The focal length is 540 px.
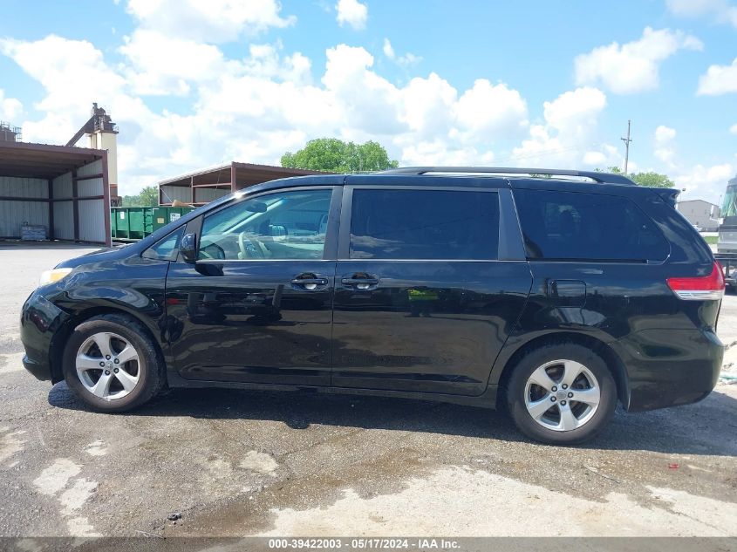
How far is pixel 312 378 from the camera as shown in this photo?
3.90 meters

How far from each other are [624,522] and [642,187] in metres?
2.24

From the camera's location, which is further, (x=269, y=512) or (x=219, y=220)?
(x=219, y=220)

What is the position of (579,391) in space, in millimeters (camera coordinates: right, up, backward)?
(1444, -794, -3707)

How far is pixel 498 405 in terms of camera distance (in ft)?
13.0

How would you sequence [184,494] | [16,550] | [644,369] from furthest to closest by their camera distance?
[644,369] → [184,494] → [16,550]

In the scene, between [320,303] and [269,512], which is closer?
[269,512]

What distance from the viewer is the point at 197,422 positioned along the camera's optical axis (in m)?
4.05

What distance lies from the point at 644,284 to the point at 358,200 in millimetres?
2032

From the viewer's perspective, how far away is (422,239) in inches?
150

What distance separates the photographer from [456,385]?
377 centimetres

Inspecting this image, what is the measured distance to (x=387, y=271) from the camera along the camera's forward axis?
372 centimetres

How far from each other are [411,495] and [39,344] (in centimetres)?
303

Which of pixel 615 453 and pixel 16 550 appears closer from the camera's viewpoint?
pixel 16 550

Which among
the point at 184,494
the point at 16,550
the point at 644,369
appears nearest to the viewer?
the point at 16,550

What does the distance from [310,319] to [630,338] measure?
7.10ft

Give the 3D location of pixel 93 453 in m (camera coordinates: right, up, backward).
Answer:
(-1.78, -1.15, -3.52)

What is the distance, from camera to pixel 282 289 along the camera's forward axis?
3.80 metres

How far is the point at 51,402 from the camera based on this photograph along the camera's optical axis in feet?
14.4

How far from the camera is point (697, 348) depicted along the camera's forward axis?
3.62 meters

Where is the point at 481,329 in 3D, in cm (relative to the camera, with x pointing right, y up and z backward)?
(77, -36, -367)

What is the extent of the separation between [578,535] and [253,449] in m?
2.04

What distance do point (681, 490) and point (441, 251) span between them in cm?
205
